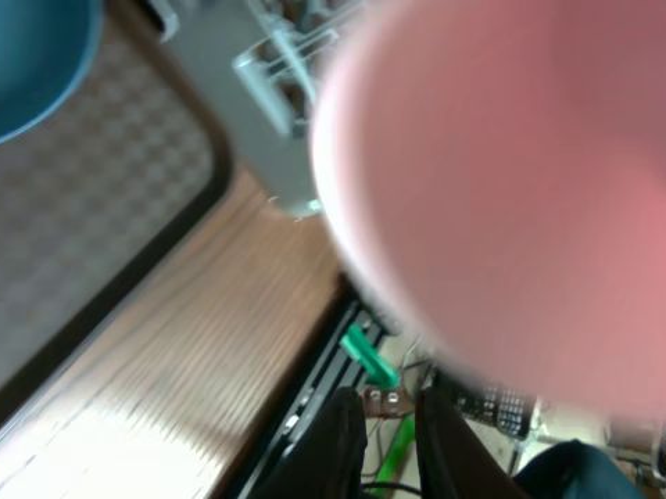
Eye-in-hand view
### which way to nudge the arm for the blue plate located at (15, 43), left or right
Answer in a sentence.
For the blue plate, it's left.

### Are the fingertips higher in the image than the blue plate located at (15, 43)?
No.

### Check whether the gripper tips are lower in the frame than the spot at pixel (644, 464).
No.

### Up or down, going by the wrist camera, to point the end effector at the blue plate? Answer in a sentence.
Move the hand up.

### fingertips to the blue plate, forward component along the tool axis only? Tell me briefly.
19.5 centimeters forward.

